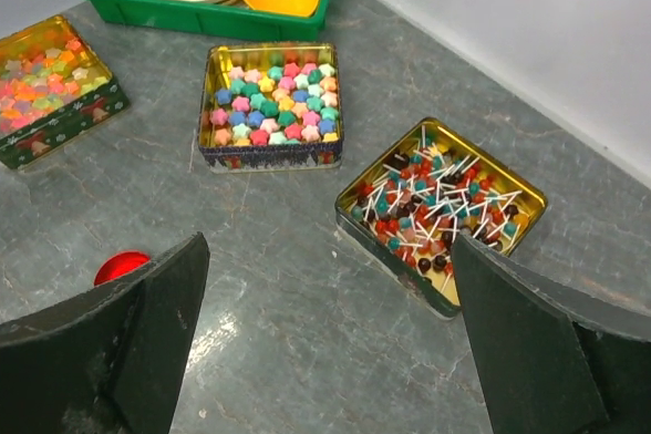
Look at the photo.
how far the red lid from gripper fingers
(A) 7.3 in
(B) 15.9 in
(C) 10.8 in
(B) 15.9 in

